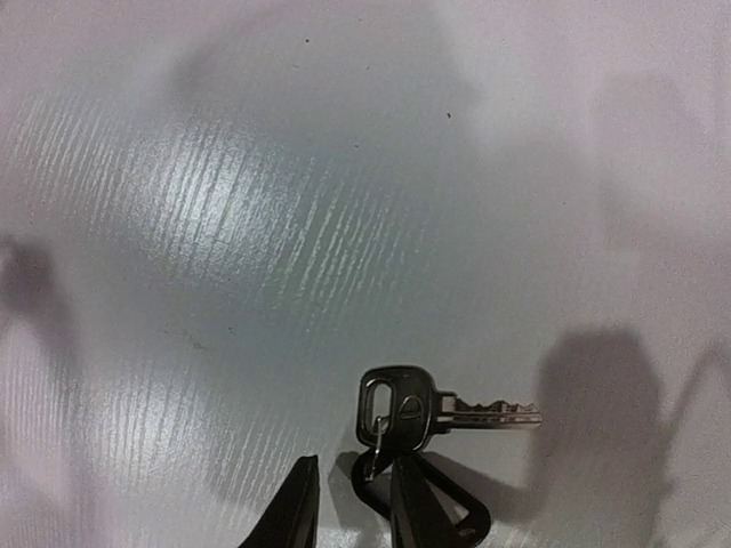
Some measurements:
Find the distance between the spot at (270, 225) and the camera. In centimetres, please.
11

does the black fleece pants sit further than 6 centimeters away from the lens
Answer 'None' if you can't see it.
None

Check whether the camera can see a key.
Yes.

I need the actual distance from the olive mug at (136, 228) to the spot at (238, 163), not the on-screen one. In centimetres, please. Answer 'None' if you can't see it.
None

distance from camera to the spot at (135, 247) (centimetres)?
11

